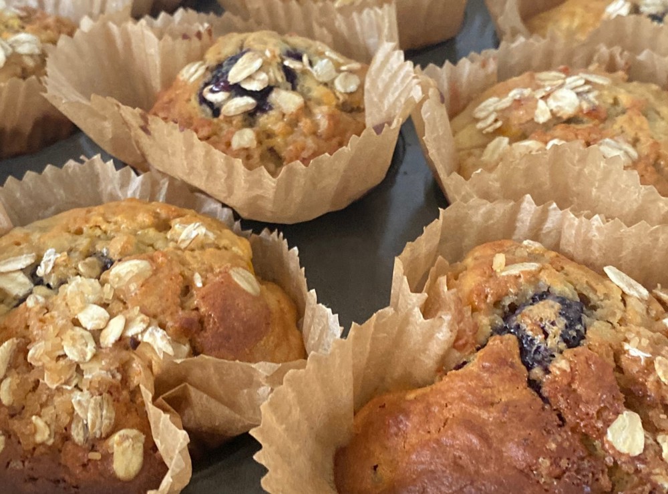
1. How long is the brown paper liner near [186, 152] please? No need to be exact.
About 91 millimetres
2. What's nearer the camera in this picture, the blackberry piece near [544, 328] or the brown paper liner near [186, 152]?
The blackberry piece
